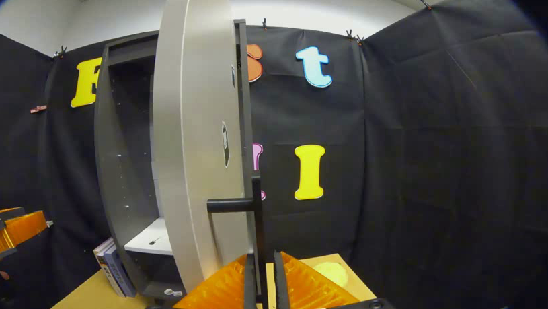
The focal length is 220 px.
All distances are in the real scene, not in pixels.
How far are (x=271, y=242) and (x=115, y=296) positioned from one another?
0.817m

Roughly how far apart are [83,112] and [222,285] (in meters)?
1.032

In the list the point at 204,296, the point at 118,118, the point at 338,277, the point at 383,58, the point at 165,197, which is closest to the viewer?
the point at 204,296

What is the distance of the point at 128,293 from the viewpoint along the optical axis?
17.84 inches

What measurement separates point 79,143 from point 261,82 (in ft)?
2.946

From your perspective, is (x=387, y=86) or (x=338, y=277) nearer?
(x=338, y=277)

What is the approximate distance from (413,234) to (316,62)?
3.347ft

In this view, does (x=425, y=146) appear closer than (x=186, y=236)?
No

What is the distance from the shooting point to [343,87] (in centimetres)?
102.6

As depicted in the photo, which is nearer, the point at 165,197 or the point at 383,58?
the point at 165,197

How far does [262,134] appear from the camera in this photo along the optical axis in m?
0.968

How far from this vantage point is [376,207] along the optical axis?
993 mm

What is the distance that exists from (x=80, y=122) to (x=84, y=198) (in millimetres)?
389

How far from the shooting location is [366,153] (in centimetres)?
107.8

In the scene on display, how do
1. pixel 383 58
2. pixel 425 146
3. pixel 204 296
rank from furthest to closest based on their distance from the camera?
pixel 383 58 > pixel 425 146 > pixel 204 296

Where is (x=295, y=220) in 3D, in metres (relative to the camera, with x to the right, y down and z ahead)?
(0.115, 0.385, 1.064)

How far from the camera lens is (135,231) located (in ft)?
1.435

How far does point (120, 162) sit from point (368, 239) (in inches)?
47.21

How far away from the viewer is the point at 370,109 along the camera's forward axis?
1.012m

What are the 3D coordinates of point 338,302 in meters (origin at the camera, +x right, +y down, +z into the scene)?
(0.028, 0.069, 0.067)

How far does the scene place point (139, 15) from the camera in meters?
0.767

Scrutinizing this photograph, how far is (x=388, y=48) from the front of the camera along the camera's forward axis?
79.7 centimetres

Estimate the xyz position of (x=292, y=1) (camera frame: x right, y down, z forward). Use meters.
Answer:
(0.136, -1.036, 0.984)
